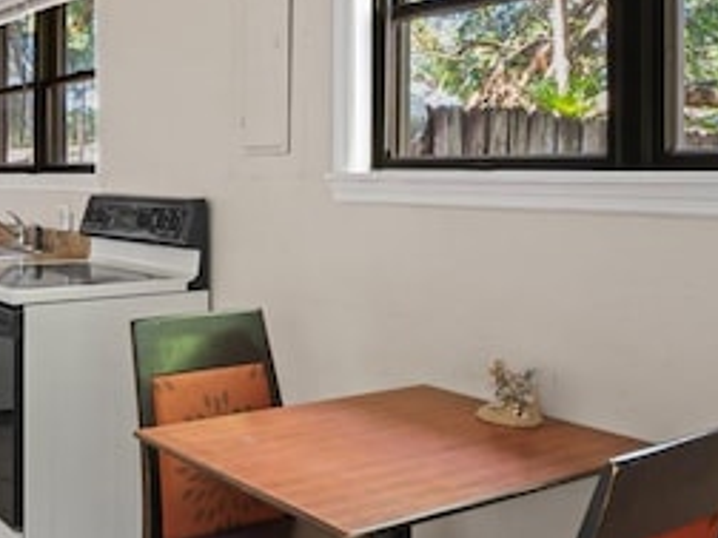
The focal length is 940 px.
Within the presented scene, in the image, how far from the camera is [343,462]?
1.71 metres

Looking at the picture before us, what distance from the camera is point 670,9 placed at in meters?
1.95

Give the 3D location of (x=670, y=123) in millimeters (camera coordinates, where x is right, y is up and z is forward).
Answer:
(609, 295, 1949)

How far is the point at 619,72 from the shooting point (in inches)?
78.9

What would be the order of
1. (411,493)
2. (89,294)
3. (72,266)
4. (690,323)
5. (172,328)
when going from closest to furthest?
(411,493), (690,323), (172,328), (89,294), (72,266)

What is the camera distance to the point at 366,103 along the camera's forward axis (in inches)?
99.3

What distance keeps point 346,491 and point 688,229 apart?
818 millimetres

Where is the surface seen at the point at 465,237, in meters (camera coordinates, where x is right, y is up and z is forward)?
(0.24, 0.08, 2.24)

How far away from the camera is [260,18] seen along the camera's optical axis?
9.02ft

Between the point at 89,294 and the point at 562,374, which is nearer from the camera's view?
the point at 562,374

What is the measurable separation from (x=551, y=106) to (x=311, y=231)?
2.59 ft

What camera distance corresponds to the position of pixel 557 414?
2095 millimetres

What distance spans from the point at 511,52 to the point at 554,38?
0.12 metres

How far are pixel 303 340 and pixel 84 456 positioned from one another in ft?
2.53

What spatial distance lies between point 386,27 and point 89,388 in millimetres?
1387

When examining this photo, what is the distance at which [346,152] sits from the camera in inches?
99.6

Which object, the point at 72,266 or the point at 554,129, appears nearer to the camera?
the point at 554,129

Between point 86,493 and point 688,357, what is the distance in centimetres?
181

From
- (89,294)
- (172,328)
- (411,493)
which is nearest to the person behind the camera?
(411,493)

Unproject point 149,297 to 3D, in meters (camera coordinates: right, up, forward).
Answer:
(-0.67, -0.09, 2.94)

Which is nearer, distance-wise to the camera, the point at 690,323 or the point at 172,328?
the point at 690,323

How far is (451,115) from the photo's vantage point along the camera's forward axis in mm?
2414

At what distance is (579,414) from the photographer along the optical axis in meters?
2.05
